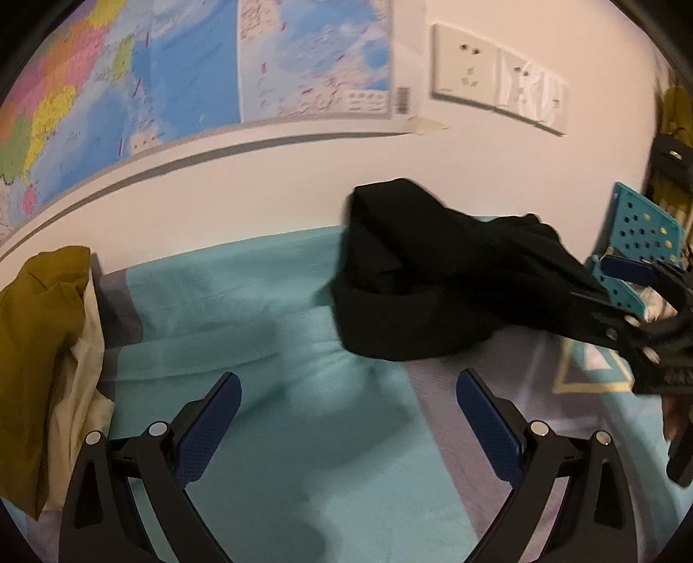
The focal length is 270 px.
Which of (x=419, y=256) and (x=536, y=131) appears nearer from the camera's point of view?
(x=419, y=256)

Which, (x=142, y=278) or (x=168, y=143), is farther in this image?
(x=142, y=278)

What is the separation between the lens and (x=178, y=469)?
5.4 cm

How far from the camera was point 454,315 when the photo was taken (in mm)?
183

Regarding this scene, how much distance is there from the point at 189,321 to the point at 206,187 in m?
0.131

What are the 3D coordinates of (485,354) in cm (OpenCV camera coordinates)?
(10.7, 4.3, 18.4)

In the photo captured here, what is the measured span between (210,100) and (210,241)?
148mm

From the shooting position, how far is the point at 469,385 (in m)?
0.096

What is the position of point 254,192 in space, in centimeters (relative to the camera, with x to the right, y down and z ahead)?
(-9.1, -10.6, 23.9)

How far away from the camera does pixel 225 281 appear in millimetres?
259

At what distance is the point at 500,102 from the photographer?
0.716 feet

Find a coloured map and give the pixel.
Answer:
(130,78)

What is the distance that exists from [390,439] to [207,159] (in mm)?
274

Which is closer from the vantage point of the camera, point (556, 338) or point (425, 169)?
point (556, 338)

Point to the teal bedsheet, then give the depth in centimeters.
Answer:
(242,303), 24.0 centimeters

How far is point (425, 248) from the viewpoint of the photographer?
19.4cm

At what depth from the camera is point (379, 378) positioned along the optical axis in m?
0.172

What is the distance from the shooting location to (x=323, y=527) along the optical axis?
0.325ft

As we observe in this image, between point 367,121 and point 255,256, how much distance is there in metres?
0.178
